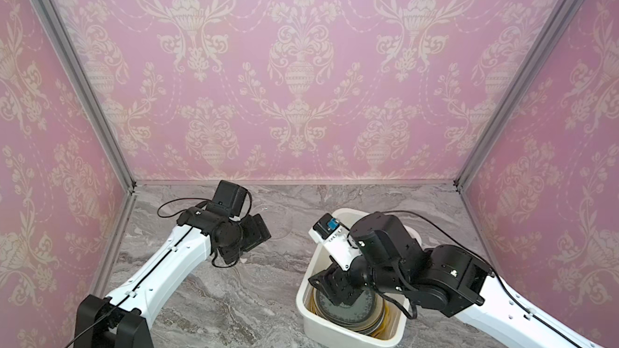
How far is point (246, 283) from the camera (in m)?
0.984
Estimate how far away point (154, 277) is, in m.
0.499
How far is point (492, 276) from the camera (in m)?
0.442
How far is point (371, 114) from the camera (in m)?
1.058
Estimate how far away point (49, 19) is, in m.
0.818
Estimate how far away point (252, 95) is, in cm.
101.1
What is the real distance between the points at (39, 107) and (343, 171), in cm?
90.5
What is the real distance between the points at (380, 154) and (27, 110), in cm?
99.8
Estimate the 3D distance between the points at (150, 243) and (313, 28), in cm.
76.7
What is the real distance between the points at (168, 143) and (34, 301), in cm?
59.3
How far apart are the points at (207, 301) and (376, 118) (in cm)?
73.8
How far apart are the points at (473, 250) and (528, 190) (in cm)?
22.4
